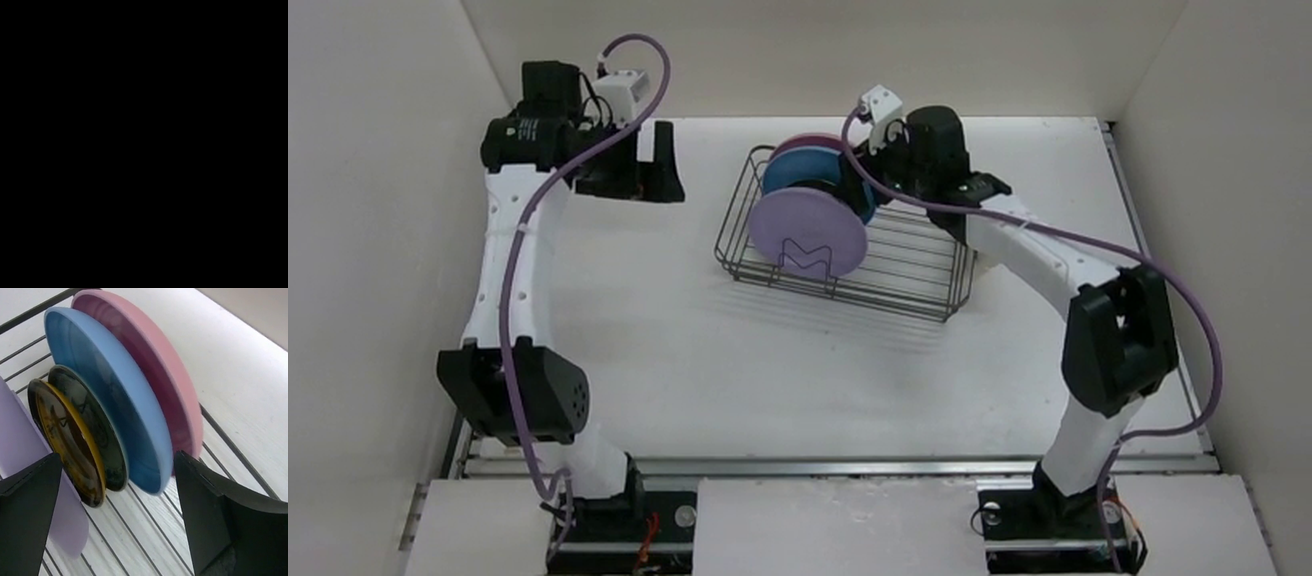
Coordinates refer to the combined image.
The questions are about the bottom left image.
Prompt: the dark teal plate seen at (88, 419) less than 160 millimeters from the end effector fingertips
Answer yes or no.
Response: Yes.

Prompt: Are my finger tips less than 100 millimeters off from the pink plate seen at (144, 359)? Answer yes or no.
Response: Yes.

